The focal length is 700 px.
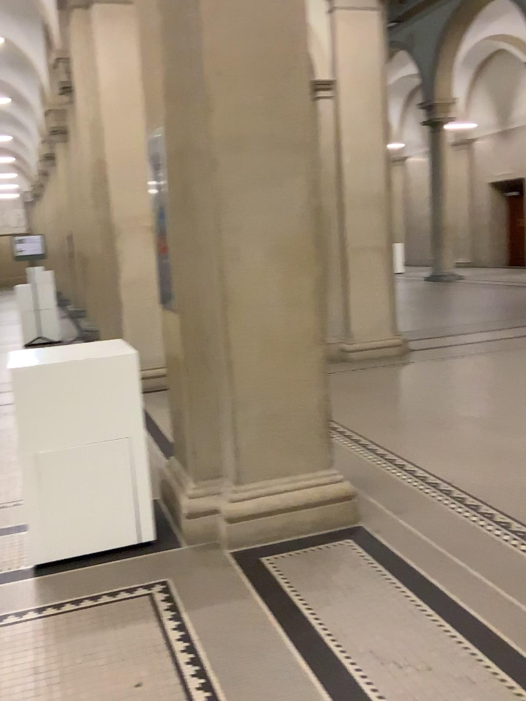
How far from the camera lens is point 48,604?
3020 millimetres

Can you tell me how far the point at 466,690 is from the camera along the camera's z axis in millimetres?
2335

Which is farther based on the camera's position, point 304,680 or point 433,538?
point 433,538

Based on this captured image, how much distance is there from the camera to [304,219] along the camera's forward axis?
3.46 metres

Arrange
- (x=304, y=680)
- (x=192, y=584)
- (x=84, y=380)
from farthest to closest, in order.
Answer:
(x=84, y=380), (x=192, y=584), (x=304, y=680)

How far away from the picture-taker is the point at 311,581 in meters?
3.10

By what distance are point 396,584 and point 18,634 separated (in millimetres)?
1568

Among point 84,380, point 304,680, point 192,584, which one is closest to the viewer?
point 304,680

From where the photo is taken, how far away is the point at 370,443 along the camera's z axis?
4.88 meters

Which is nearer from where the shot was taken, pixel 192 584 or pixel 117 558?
pixel 192 584

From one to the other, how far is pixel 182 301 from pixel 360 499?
1.50 meters

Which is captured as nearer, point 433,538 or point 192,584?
point 192,584

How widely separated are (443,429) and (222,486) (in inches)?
80.6

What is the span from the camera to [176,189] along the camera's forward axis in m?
3.41

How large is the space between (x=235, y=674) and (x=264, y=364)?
1.49 metres

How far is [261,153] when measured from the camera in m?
3.36

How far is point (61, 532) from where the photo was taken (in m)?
3.41

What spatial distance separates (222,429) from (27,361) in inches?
40.0

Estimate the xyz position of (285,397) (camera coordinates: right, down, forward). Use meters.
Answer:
(0.11, 0.24, 3.57)

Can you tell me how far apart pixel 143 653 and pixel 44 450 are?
1129 millimetres

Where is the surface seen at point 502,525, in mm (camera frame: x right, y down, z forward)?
(1180, 863, 3522)

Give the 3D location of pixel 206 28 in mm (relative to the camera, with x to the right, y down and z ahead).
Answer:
(-266, -1504, 3213)

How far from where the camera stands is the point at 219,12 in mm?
3216
